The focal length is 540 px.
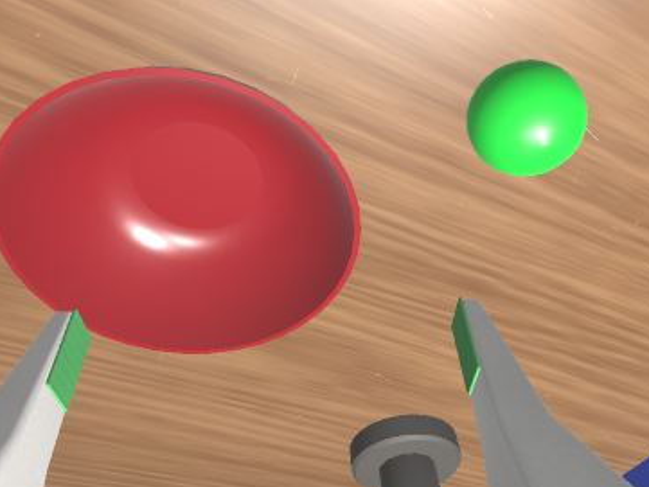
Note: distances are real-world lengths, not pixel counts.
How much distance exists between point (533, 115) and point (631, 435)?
387mm

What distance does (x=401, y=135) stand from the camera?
0.27 meters

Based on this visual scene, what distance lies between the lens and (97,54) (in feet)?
0.78

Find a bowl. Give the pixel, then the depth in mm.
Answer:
(173, 209), 288 mm

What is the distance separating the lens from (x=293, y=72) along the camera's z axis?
246 millimetres

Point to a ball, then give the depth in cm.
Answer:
[527,117], 21.4 cm

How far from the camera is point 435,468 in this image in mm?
438

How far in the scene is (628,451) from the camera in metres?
0.49

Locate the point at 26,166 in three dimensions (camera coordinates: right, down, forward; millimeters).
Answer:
(-126, -33, 231)

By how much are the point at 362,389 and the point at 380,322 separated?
73 millimetres

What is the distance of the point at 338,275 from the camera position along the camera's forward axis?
26.3 cm

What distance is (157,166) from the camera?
0.888 feet

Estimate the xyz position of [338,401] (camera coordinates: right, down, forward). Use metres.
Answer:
(0.011, 0.119, 0.416)

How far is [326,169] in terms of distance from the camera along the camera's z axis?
24.3 centimetres

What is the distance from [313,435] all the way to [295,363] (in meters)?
0.09

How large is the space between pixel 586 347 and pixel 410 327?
5.33 inches
